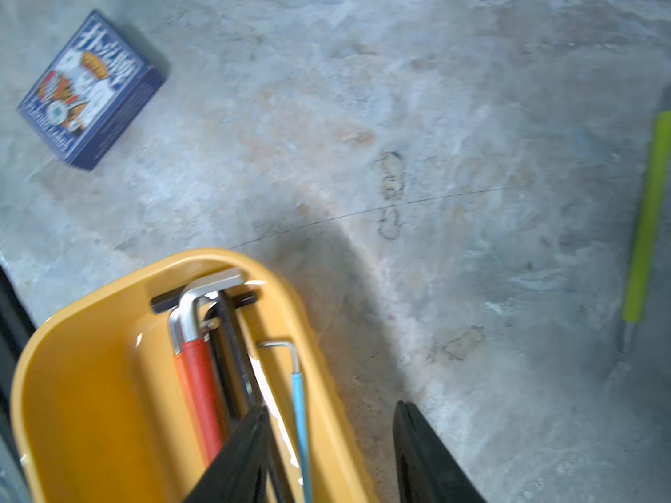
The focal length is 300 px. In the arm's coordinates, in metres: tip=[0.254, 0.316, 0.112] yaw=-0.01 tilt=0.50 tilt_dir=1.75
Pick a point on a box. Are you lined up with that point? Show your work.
Box: at (99, 83)
Where the gripper would land: (342, 335)
Error right in the picture ≈ -0.168 m
Error up in the picture ≈ 0.158 m
Picture right, in the arm's axes = (cos(yaw), sin(yaw)) = (cos(-0.01), sin(-0.01)) = (1.000, -0.010)
Picture up, in the arm's axes = (-sin(yaw), cos(yaw)) = (0.010, 1.000)
Move = error right × picture right + error up × picture up = -0.168 × (1.000, -0.010) + 0.158 × (0.010, 1.000) = (-0.166, 0.160) m
Target = tip + move = (0.254, 0.316) + (-0.166, 0.160) = (0.088, 0.476) m
Length of the move = √((-0.166)² + 0.160²) = 0.231 m
Lined up (within 0.02 m)? 0.231 ≥ 0.02, so no
